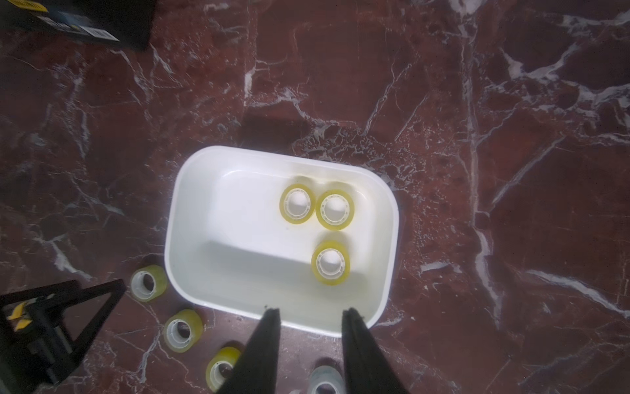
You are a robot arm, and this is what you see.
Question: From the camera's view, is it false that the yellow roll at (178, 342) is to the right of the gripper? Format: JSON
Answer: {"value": "yes"}

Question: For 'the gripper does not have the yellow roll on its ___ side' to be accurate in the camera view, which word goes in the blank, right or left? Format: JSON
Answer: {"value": "right"}

